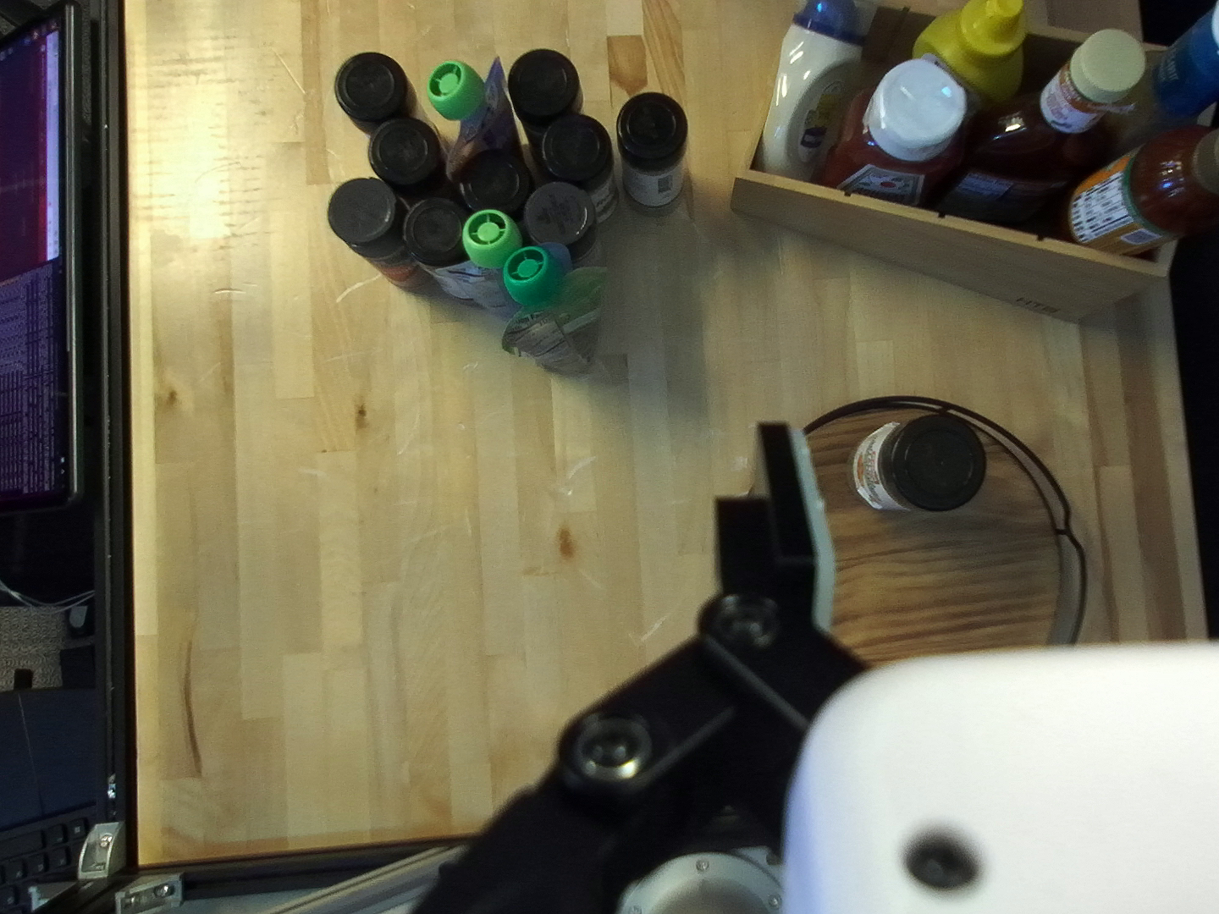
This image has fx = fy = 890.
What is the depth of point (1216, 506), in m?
0.855
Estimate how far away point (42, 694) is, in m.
0.805
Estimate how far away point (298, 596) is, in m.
0.628
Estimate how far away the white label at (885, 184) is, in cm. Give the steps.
Actual size ≈ 4.8 cm
Opposite edges: (848, 177), (921, 191)
Size in pixels = sqrt((921 - 848)^2 + (191 - 177)^2) = 74 px
Depth = focal length * actual size / size in pixels = 890 * 4.8 / 74 = 57.7 cm
